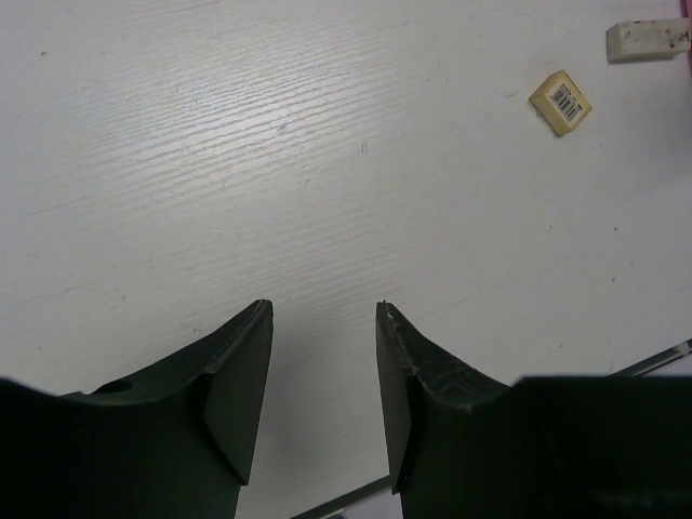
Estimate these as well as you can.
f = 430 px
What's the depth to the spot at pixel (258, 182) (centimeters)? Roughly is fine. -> 24 centimetres
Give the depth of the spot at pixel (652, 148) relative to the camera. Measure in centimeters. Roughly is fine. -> 29 centimetres
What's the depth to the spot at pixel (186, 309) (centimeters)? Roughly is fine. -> 24 centimetres
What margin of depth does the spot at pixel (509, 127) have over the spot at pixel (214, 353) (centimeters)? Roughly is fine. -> 17 centimetres
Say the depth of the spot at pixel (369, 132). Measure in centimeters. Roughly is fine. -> 25 centimetres
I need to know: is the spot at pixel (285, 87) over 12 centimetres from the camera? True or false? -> True
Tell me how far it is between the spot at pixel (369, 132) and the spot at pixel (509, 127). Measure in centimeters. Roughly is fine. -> 9 centimetres
